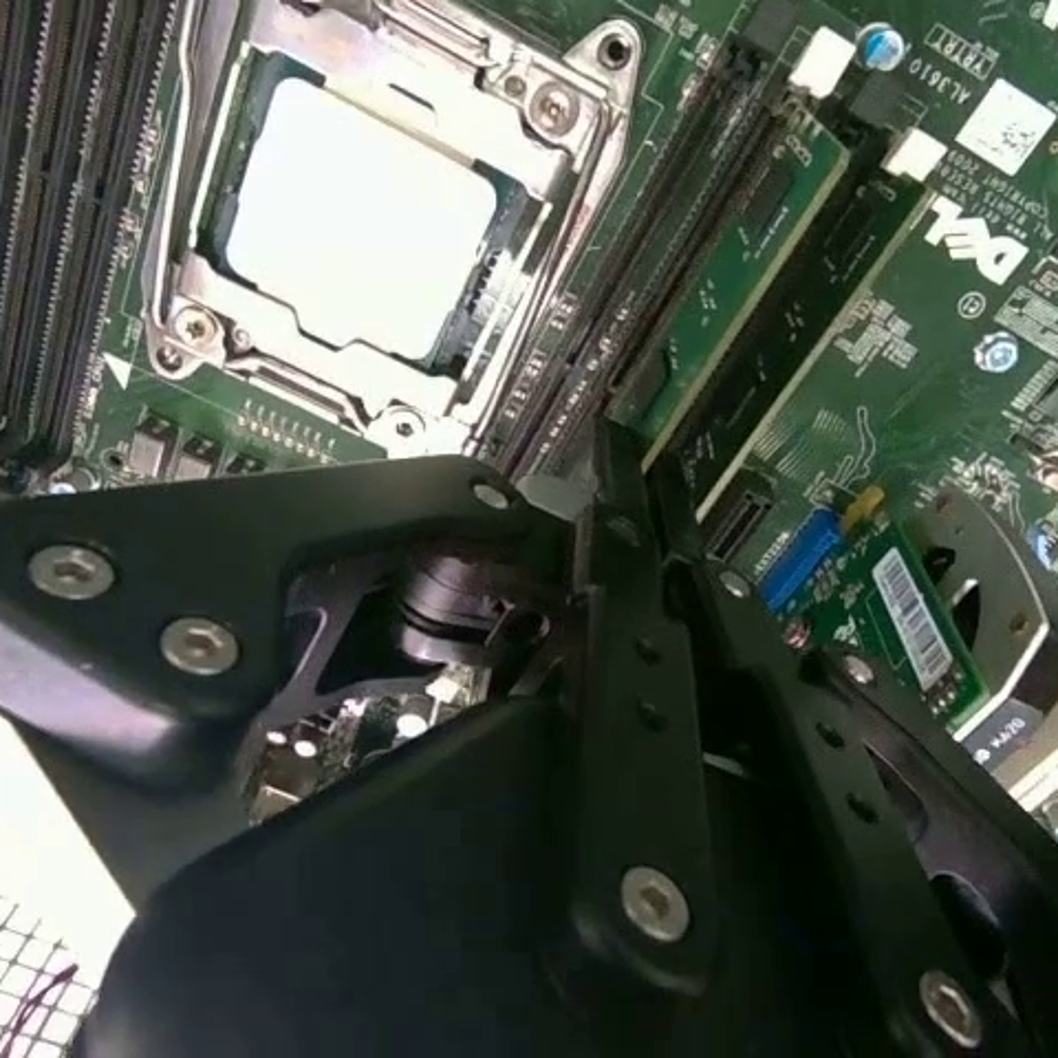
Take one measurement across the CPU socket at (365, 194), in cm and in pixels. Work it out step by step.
Real size: about 7.0 cm
Opposite edges: (206, 148), (576, 257)
Size in the image = sqrt((576 - 206)^2 + (257 - 148)^2) = 386 px
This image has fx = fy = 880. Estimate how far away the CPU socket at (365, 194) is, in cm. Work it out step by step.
Distance from the camera = focal length * real size / size in the image = 880 * 7.0 / 386 = 16.0 cm
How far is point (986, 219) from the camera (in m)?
0.16
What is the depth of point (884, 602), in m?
0.16
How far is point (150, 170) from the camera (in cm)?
16.4
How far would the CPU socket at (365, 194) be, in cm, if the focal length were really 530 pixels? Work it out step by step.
Distance from the camera = focal length * real size / size in the image = 530 * 7.0 / 386 = 9.6 cm
